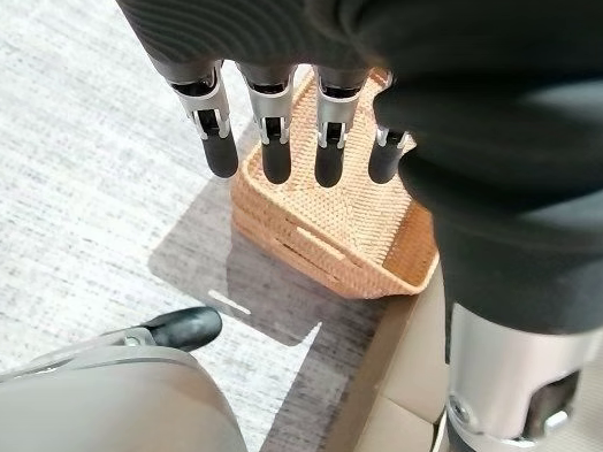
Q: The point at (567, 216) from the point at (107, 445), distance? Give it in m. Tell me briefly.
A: Around 0.173 m, point to point.
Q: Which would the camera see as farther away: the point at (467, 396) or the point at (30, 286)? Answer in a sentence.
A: The point at (30, 286) is the farther one.
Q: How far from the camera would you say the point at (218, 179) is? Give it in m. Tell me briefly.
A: Looks like 0.618 m.
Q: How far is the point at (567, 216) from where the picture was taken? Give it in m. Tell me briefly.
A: 0.048 m, roughly.
